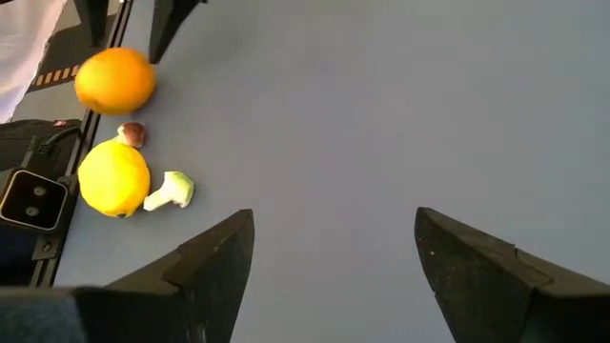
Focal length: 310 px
Which way must the camera pan, left or right, for the yellow lemon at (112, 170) to leave the frame without ever passing the middle?
=> right
If this photo were turned upside down, which would then appear lower in it: the yellow lemon or the orange fruit at (115, 75)?
=> the orange fruit
